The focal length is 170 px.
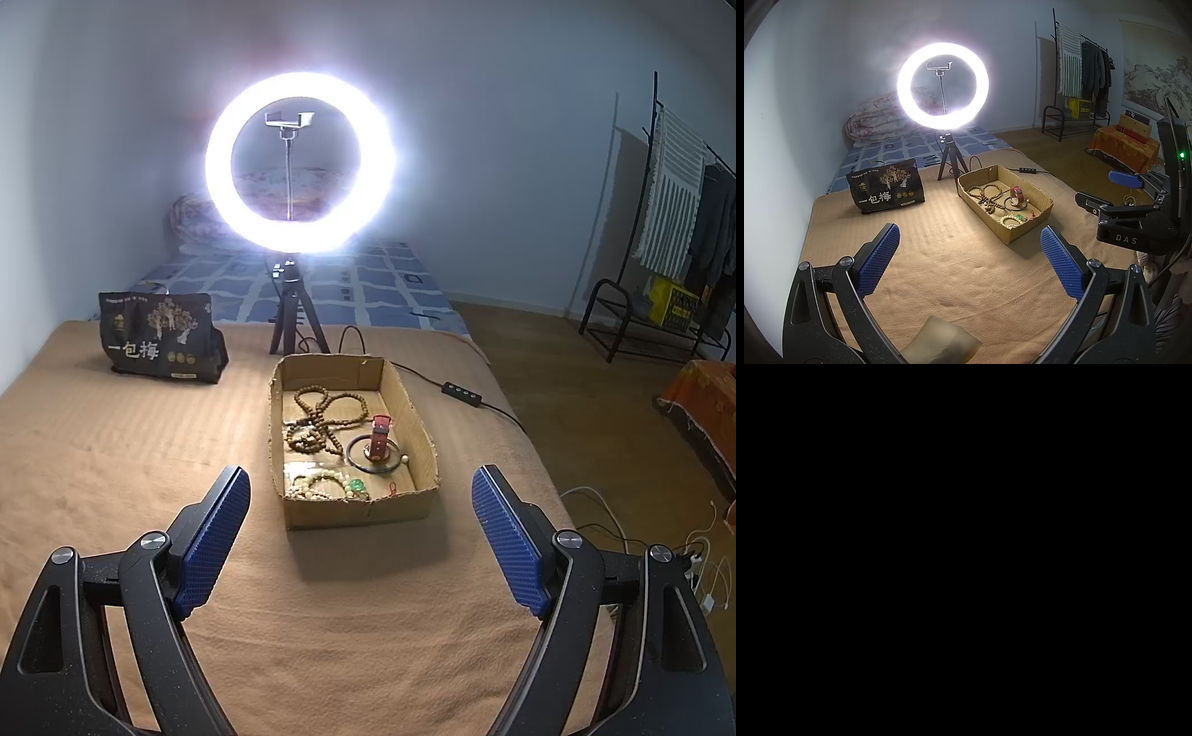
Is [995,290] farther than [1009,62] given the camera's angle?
No

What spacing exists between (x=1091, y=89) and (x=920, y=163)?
231.1cm

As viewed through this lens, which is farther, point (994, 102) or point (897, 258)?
point (994, 102)

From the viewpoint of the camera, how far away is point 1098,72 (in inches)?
56.87

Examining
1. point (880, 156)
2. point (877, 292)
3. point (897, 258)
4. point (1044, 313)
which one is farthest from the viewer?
point (880, 156)

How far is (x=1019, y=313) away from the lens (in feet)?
0.796

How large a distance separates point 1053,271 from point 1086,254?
4.25 inches

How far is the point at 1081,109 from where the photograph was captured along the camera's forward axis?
1.809 m

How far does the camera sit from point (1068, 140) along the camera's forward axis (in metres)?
1.846

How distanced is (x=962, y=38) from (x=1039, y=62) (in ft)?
3.558

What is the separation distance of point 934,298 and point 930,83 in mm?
1568

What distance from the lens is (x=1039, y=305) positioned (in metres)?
0.252

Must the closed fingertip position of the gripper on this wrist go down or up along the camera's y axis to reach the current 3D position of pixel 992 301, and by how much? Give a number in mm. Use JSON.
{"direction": "down", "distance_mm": 212}

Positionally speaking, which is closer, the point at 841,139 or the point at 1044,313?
the point at 1044,313

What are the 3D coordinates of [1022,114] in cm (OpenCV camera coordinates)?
(69.6, -81.5, 208.4)

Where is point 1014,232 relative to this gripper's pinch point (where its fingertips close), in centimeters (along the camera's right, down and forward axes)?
(10.2, 9.0, 23.3)

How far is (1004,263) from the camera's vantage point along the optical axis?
0.350m

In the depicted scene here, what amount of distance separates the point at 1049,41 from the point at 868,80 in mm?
2290

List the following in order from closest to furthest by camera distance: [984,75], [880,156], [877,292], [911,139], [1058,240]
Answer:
1. [1058,240]
2. [877,292]
3. [984,75]
4. [880,156]
5. [911,139]

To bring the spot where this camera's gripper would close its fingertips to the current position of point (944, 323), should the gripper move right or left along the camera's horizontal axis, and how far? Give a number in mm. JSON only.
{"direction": "left", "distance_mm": 45}

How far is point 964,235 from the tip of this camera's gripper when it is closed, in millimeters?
317

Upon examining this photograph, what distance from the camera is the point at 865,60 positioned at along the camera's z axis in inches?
42.18

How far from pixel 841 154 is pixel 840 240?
2.593ft

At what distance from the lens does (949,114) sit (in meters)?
0.485

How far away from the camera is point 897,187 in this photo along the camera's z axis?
19.72 inches

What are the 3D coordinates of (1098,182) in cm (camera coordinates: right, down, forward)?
(104.2, 4.4, 110.5)

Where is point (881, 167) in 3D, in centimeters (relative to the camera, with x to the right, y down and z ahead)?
(-25.6, -2.7, 46.2)
